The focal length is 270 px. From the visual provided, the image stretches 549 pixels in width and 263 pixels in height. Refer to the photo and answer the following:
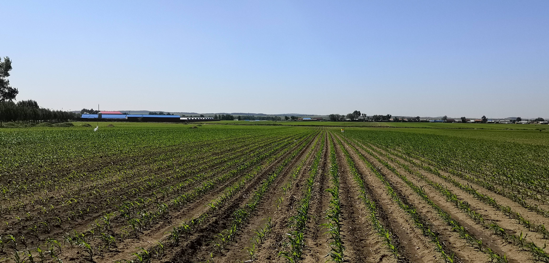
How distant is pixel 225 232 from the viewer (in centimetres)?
659

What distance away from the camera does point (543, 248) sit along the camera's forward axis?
5562 millimetres

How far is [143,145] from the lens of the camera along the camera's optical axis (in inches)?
972

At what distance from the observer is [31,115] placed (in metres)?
72.9

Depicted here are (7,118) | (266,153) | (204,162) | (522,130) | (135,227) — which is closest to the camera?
(135,227)

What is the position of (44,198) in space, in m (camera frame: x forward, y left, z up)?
(8.61, 7.33, -2.14)

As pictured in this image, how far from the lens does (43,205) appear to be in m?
7.97

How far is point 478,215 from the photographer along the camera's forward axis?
7672mm

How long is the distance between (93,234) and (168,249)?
2.06 m

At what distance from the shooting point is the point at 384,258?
17.5 ft

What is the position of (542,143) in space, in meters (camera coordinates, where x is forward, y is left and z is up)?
(36.00, -35.78, -1.61)

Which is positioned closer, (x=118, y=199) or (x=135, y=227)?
(x=135, y=227)

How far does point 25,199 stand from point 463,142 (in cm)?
4218

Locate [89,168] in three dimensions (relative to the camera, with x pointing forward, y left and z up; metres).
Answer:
(13.73, 9.44, -1.87)

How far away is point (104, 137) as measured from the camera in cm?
3284

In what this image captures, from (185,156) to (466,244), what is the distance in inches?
670

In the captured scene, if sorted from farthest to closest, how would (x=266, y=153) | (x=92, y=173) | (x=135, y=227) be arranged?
(x=266, y=153) → (x=92, y=173) → (x=135, y=227)

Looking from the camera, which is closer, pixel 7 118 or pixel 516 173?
pixel 516 173

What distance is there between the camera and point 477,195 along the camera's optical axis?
9625mm

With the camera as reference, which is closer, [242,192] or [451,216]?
[451,216]

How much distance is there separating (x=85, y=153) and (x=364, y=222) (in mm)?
19096

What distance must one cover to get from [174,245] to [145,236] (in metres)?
0.99

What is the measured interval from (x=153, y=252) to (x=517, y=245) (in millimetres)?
7736
